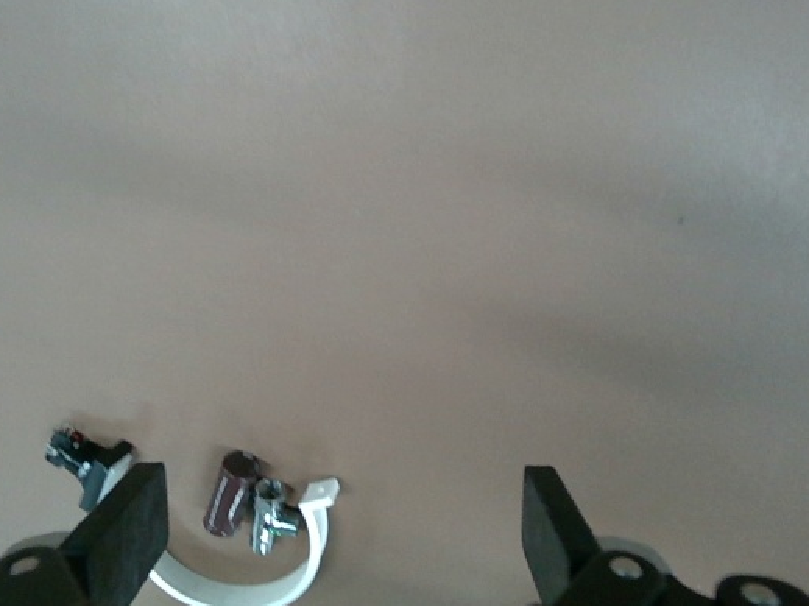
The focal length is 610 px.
1. In the image from the wrist camera, what shift lines the gripper up on the dark cylinder at column 229, row 505?
left 10.5 centimetres; down 14.0 centimetres
2. How far ahead along the tool axis is the dark cylinder at column 229, row 505 from the TCP?
approx. 27.7 centimetres
